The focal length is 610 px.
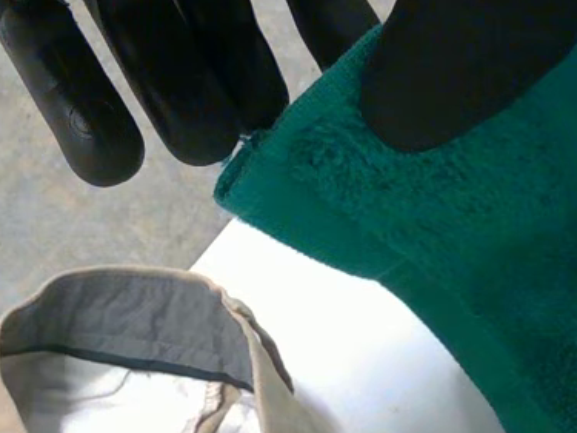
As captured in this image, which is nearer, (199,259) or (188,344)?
(188,344)

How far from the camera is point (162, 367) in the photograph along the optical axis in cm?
28.0

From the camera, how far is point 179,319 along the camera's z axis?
27.7cm

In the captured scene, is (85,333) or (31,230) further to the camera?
(31,230)

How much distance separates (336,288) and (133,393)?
153 millimetres

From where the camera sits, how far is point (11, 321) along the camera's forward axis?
0.815 ft

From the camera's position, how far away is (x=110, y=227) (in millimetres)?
605

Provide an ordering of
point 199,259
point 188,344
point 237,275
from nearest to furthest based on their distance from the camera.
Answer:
point 188,344, point 237,275, point 199,259

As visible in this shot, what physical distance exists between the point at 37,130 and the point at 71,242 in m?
0.12

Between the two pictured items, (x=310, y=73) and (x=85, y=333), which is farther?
(x=310, y=73)

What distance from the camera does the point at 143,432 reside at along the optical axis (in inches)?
10.10

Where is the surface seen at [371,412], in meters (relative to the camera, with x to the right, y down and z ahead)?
(0.038, 0.091, 0.290)

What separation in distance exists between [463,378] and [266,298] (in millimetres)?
207

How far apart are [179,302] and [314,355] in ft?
0.35

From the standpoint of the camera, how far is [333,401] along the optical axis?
0.32m

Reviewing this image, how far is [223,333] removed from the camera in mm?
263

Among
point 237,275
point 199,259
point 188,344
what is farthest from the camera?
point 199,259

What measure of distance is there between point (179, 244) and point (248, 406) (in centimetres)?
38.4

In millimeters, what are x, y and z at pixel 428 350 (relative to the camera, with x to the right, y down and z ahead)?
(65, 62, 288)

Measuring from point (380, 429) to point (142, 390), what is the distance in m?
0.11

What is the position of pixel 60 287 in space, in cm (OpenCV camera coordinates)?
(-10.1, 3.1, 26.5)

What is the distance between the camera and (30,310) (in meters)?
0.26

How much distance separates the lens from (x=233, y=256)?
56.3 centimetres
